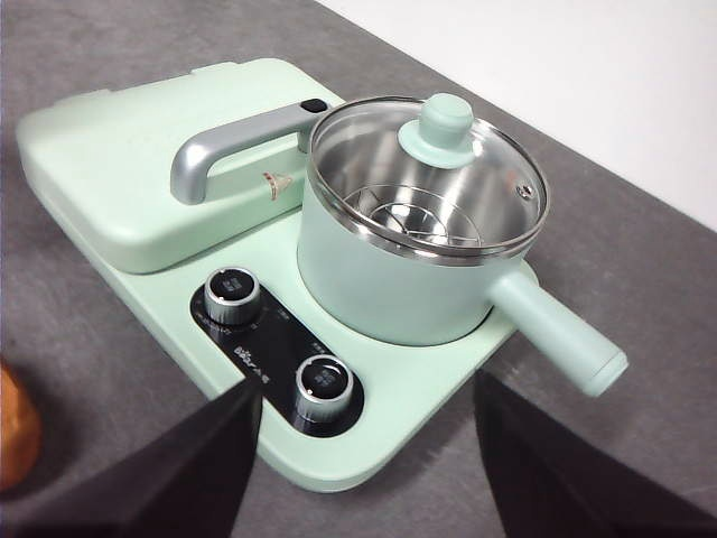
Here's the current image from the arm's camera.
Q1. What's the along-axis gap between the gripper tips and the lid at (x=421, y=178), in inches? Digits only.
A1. 9.6

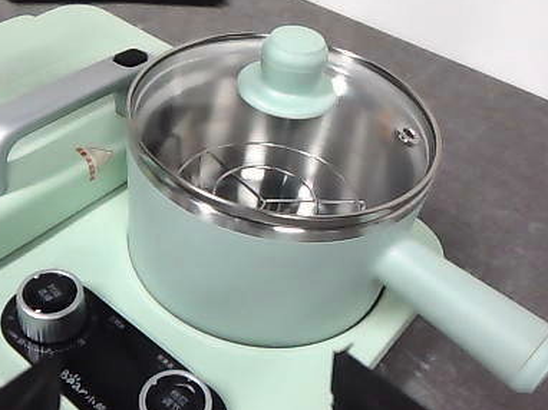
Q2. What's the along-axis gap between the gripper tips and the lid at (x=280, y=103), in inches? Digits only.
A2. 7.8

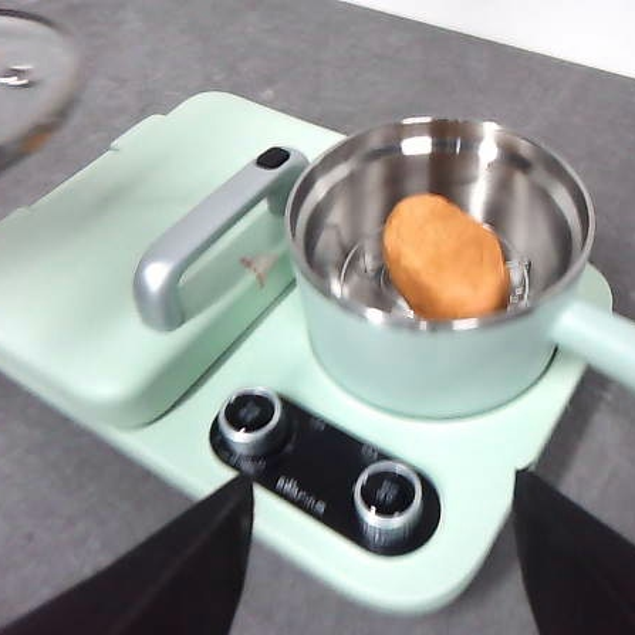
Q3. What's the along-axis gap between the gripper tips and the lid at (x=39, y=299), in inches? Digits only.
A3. 9.8

